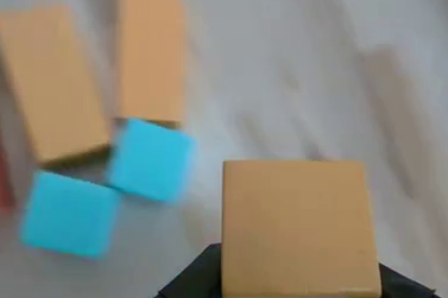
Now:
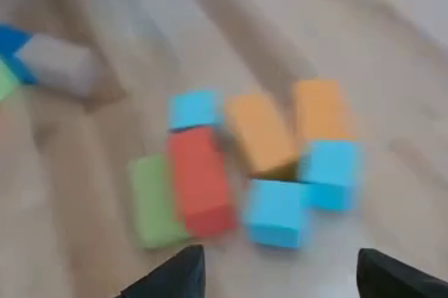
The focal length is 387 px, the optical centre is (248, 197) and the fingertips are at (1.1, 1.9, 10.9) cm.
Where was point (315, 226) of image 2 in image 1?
[124, 221]
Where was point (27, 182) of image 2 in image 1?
out of view
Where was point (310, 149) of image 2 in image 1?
[123, 131]
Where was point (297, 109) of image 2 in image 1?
[120, 32]
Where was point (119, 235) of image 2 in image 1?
out of view
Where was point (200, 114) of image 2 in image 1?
out of view
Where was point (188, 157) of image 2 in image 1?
out of view
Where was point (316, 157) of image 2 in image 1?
[131, 150]
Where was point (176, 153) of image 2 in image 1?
out of view
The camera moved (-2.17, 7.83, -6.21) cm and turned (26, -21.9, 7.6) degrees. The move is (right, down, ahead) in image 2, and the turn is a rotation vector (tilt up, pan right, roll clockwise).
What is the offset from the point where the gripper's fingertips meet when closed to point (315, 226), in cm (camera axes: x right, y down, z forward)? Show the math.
Same point in image 1: (124, 221)
Lens distortion: small
With the camera's turn undone = (124, 221) rotated by (-26, 21.9, -7.6) degrees = (289, 421)
Shift in y = 421 - 226 = 195 px
Pixels from centre = 421 - 197 = 224 px
Depth = (focal length × move down - pixels from centre × move ahead) / shift = (387 × 7.83 - 224 × (-6.21)) / 195 = (3030.21 - (-1391.04)) / 195 = 4421.25 / 195 = 22.7 cm
Right of the camera = (x - centre x) × depth / focal length = (315 - 248) × 22.7 / 387 = 3.9 cm
Down from the camera = (y - centre y) × depth / focal length = (226 - 197) × 22.7 / 387 = 1.7 cm
From the fingertips = (right, down, depth) - fingertips = (3.9, 1.7, 22.7) - (1.1, 1.9, 10.9) = (2.8, -0.2, 11.8) cm
Between the fingers? no
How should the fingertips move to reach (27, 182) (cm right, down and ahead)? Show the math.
Same point in image 1: out of view, so can't triangulate
Depth by eye ≈ 28.3 cm
Right of the camera = (x - centre x) × depth / focal length = (27 - 248) × 28.3 / 387 = -16.2 cm
Down from the camera = (y - centre y) × depth / focal length = (182 - 197) × 28.3 / 387 = -1.1 cm
From the fingertips = (right, down, depth) - fingertips = (-16.2, -1.1, 28.3) - (1.1, 1.9, 10.9) = (-17.3, -3.0, 17.4) cm
Between the fingers? no
